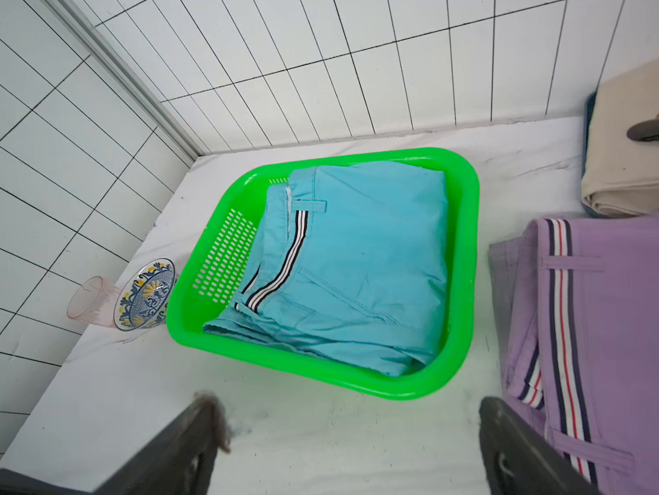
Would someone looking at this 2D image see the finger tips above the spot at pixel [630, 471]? Yes.
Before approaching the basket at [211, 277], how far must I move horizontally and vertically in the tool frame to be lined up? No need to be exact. Move the gripper 21 cm to the left and 15 cm down.
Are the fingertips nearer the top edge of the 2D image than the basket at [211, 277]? No.
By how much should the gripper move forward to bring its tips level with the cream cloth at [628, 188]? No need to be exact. Estimated 25 cm.
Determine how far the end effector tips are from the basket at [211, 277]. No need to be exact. 40 cm, roughly.
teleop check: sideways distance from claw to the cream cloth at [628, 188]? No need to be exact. Close to 29 cm to the right.
